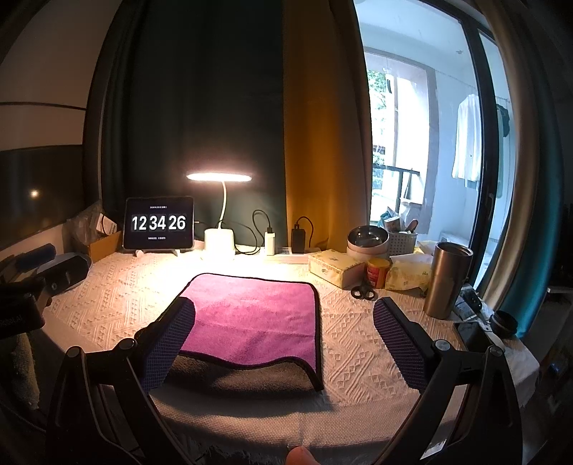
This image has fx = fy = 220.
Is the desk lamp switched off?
No, it's lit.
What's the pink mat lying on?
The cloth-covered table
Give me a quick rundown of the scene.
A cloth-covered table sits in front of dark and mustard curtains, with a pink mat in the middle and a black gripper jaw on either side. A digital clock, a lit lamp and some chargers are along the back, with a box, scissors, containers and a metal tumbler to the right. Past the glass door on the right there's a bright area with clothes hanging up.
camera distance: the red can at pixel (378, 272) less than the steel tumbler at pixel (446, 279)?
no
